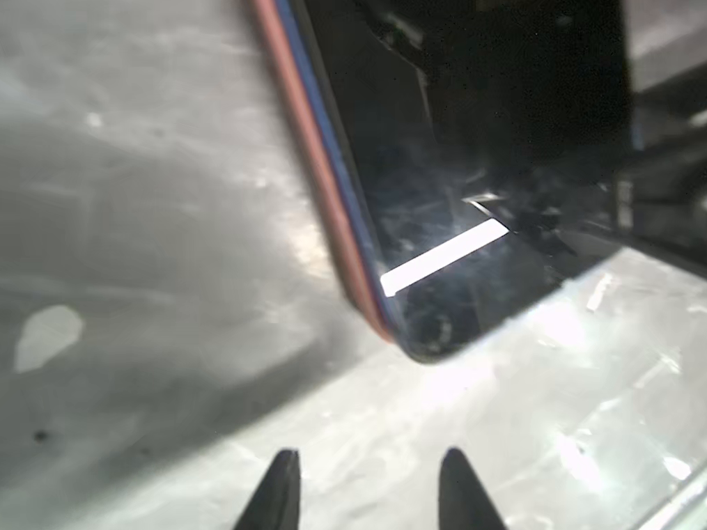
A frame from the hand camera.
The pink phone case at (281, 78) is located 0.077 metres from the end effector's fingertips.
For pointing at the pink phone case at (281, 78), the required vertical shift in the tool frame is up.
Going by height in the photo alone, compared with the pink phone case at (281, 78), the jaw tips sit lower.
